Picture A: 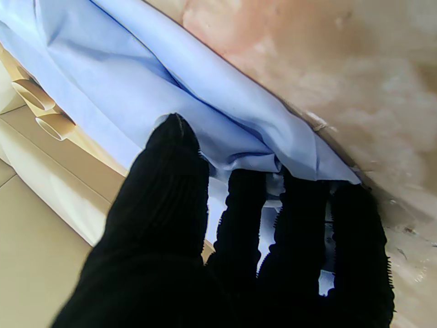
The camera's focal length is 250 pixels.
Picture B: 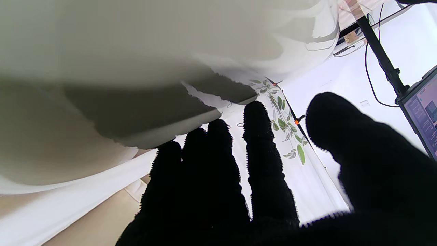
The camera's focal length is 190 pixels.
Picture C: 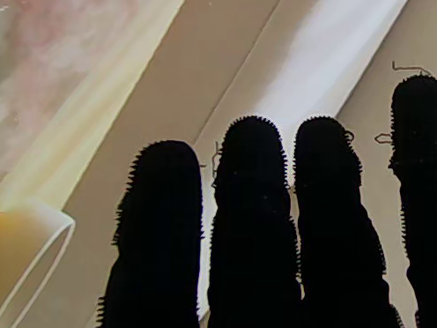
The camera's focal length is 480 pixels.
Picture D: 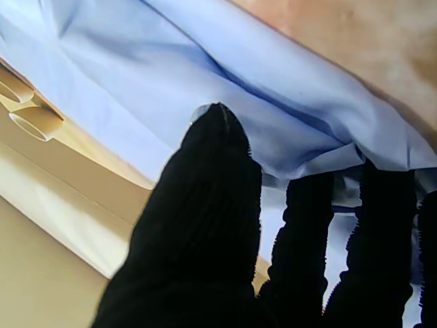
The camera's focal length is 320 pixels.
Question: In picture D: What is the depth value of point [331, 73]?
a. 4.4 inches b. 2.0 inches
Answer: a

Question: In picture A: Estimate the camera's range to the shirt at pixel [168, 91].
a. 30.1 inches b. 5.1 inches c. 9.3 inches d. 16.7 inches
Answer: b

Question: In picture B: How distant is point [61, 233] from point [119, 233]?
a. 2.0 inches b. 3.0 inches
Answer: b

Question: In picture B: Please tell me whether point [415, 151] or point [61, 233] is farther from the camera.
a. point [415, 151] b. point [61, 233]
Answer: b

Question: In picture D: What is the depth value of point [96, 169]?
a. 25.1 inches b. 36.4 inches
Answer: a

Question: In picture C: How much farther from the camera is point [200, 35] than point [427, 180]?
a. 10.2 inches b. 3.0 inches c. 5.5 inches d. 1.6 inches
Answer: a

